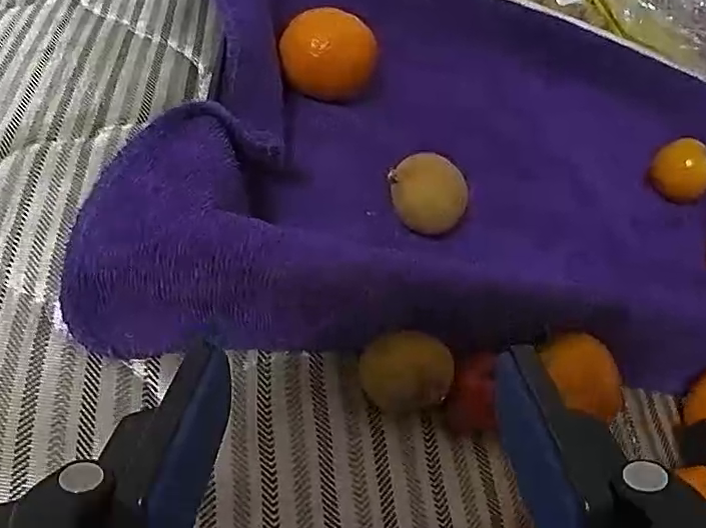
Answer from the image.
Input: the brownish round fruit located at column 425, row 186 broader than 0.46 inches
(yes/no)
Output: yes
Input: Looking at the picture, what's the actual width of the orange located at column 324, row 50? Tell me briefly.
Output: It's about 1.6 inches across.
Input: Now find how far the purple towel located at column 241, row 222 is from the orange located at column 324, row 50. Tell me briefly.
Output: roughly 4.3 inches
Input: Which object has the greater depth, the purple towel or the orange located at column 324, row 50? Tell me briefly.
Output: The orange is the more distant one.
